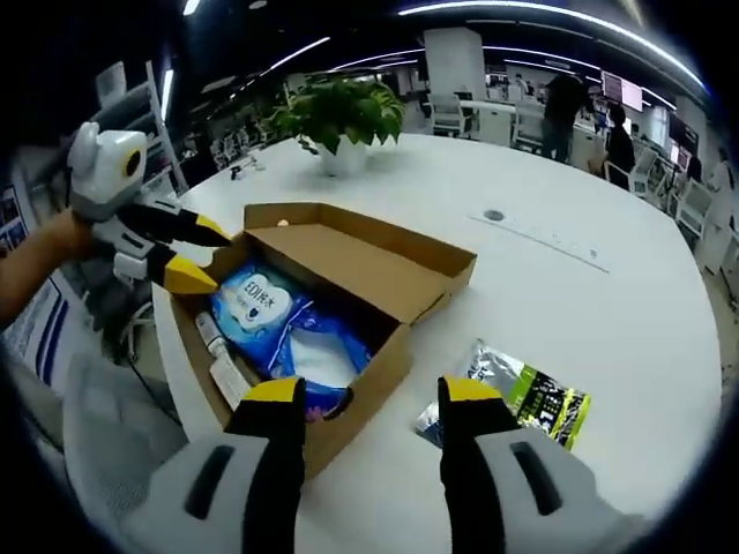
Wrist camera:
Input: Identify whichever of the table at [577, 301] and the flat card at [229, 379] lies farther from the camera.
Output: table
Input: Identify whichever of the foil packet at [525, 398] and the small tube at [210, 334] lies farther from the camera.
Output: small tube
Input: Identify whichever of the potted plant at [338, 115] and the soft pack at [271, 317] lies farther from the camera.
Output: potted plant
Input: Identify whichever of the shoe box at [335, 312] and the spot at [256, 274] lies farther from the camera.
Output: spot at [256, 274]
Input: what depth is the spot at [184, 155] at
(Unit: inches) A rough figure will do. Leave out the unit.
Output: 152
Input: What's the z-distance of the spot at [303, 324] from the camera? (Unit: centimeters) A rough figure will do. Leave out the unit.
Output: 24
